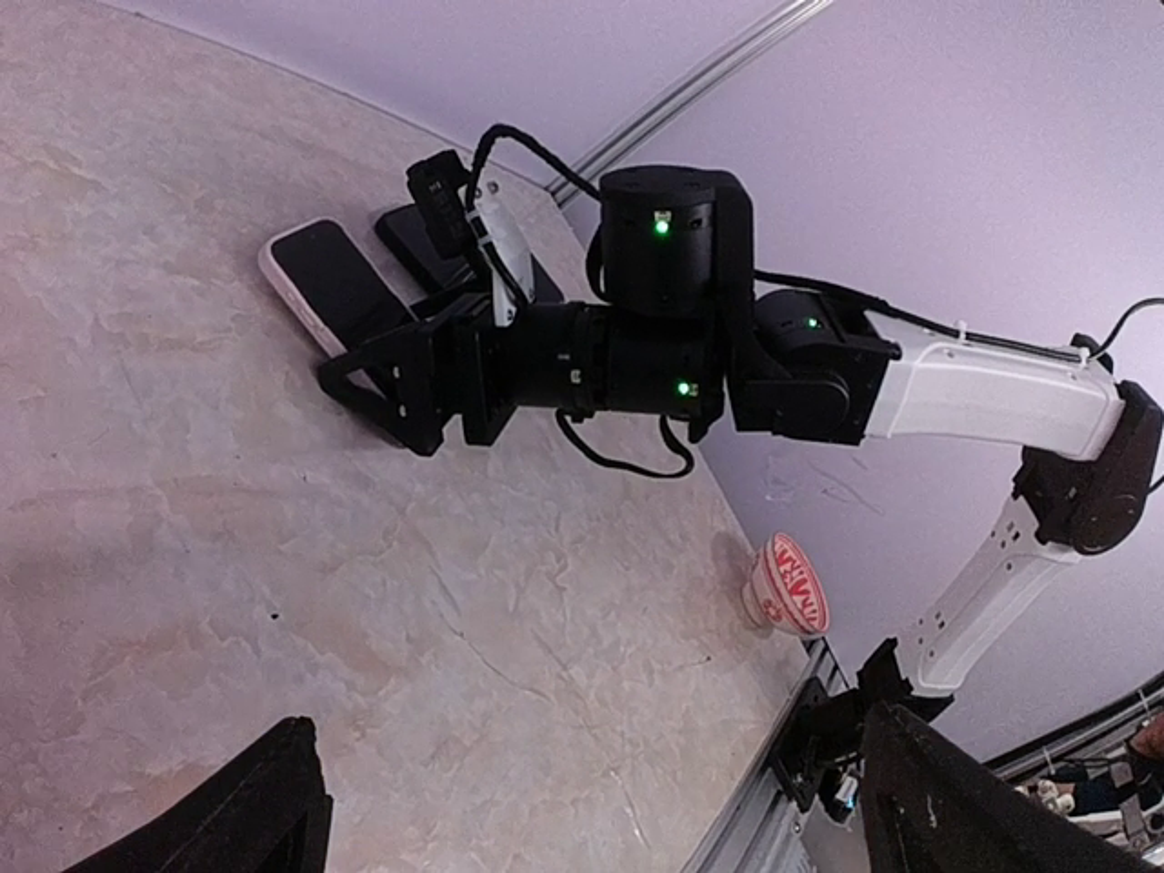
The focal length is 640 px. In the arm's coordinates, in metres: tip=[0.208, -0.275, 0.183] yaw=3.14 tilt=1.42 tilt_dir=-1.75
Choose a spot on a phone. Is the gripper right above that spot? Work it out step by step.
Phone: pixel (324, 280)
Going straight down, the gripper lands at: (216, 845)
Offset right in the image: about -0.063 m (as if seen from straight overhead; perspective puts the point's pixel right of the landing spot)
Offset up in the image: about 0.285 m
Image right, in the arm's axes = (cos(yaw), sin(yaw)) = (cos(3.14), sin(3.14)) = (-1.000, 0.002)
Image up, in the arm's axes = (-sin(yaw), cos(yaw)) = (-0.002, -1.000)
Move = offset right * image right + offset up * image up = -0.063 * (-1.000, 0.002) + 0.285 * (-0.002, -1.000) = (0.062, -0.285) m
New position = tip + move = (0.208, -0.275) + (0.062, -0.285) = (0.270, -0.560) m
Length of the move = sqrt(0.062^2 + (-0.285)^2) = 0.292 m
Lined up (within 0.02 m)? 0.292 >= 0.02, so no
